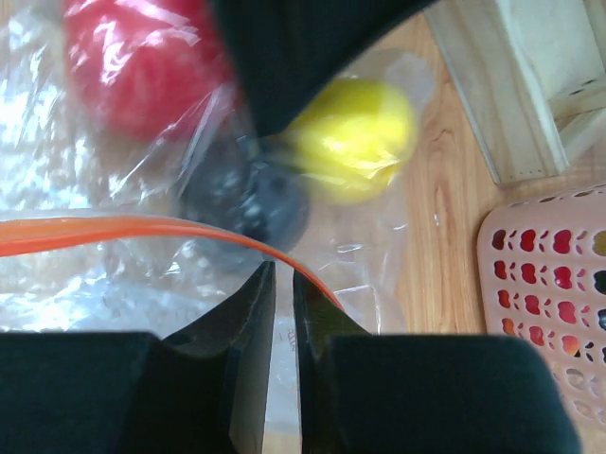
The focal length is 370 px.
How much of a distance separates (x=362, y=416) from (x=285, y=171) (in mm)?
145

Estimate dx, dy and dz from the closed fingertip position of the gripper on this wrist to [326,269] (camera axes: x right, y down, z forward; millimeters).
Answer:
(23, 9, 87)

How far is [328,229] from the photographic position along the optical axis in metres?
0.24

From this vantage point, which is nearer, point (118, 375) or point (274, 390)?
point (118, 375)

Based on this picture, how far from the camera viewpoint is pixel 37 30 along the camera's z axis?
16.9cm

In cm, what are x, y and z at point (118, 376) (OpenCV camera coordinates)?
(-1.6, 1.3, 3.1)

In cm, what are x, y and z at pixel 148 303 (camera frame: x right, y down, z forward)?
(-7.8, 4.0, 18.8)

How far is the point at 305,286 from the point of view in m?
0.12

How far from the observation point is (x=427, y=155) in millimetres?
279

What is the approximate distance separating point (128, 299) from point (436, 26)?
286 mm

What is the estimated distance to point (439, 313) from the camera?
281 millimetres

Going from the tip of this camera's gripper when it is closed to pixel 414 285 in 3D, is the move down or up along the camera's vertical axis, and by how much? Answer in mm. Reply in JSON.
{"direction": "down", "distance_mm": 25}

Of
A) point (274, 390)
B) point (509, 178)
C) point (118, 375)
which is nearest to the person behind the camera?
point (118, 375)

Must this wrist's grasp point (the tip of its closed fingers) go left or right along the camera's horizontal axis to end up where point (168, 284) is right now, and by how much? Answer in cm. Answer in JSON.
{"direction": "left", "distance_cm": 6.2}

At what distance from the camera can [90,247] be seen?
181 mm

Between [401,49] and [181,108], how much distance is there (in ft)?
0.59

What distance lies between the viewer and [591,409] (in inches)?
8.97

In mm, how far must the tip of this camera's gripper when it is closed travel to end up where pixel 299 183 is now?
46

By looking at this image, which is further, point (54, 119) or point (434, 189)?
point (434, 189)

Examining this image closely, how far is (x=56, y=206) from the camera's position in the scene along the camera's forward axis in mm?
170

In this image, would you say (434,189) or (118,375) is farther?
(434,189)

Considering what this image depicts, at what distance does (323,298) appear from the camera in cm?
10.5

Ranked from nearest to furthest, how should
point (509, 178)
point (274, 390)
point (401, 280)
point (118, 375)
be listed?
point (118, 375) → point (274, 390) → point (401, 280) → point (509, 178)

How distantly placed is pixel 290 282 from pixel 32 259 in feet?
0.43

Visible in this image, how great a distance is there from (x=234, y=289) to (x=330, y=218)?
0.254ft

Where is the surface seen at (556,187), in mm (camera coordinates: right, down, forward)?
(250, -36, 357)
